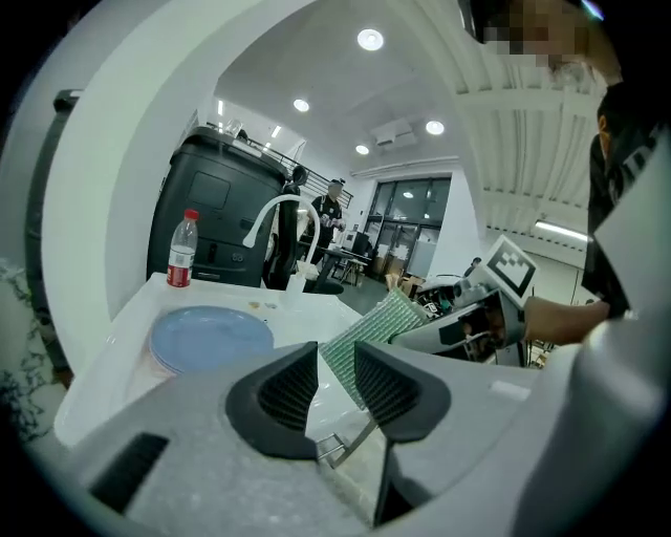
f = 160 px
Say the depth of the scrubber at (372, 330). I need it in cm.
17.6 centimetres.
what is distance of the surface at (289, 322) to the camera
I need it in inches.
18.6 inches.
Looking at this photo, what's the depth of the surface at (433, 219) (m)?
4.866 metres.
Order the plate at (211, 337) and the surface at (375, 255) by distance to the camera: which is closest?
The plate at (211, 337).
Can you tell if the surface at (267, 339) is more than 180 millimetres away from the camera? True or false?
True.
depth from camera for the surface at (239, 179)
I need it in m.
0.582 metres.
